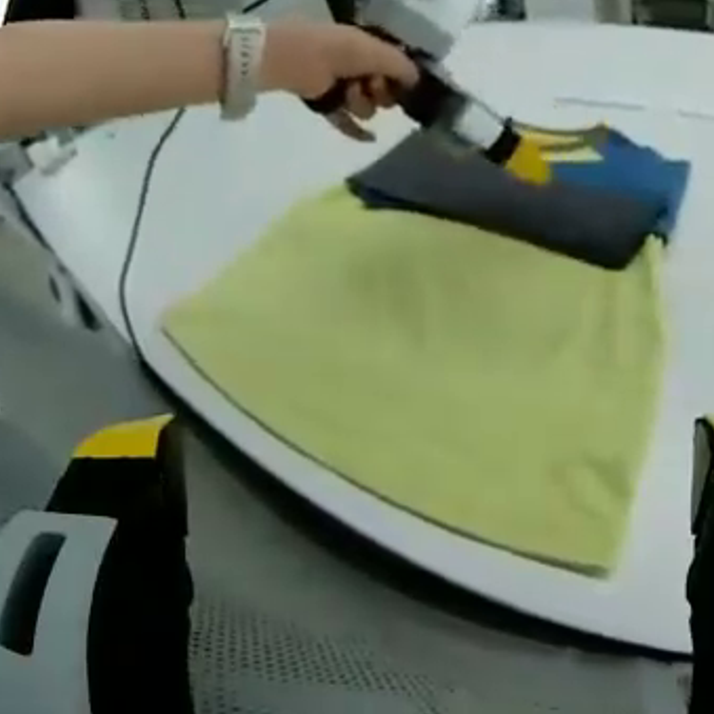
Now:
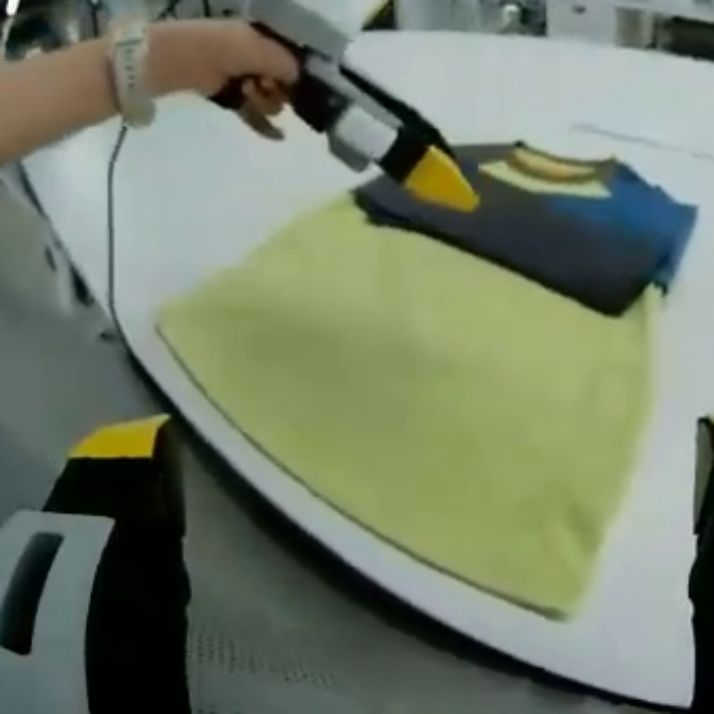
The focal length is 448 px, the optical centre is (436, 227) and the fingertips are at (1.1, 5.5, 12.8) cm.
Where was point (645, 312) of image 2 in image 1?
[648, 264]
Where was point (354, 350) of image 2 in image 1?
[362, 328]
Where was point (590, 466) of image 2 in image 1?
[609, 419]
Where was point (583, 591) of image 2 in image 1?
[619, 545]
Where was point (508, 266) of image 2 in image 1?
[509, 234]
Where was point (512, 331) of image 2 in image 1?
[518, 294]
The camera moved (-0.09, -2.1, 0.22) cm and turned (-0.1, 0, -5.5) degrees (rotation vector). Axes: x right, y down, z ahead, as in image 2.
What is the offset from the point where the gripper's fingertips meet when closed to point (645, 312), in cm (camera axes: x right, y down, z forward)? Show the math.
Same point in image 1: (648, 264)
Lens distortion: too large to triangulate
Estimated depth ≈ 29.8 cm
Right of the camera ≈ 15.3 cm
Down from the camera ≈ 6.2 cm
Offset = (right, down, depth) − fingertips = (15.3, 6.2, 29.8) − (1.1, 5.5, 12.8) = (14.2, 0.7, 17.0) cm
Would closing now pinch that exact spot? no
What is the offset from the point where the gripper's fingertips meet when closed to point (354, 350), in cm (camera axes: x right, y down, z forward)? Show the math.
Same point in image 1: (362, 328)
Lens distortion: too large to triangulate
Estimated depth ≈ 30.2 cm
Right of the camera ≈ -5.7 cm
Down from the camera ≈ 8.6 cm
Offset = (right, down, depth) − fingertips = (-5.7, 8.6, 30.2) − (1.1, 5.5, 12.8) = (-6.8, 3.1, 17.4) cm
Would closing now pinch that exact spot? no
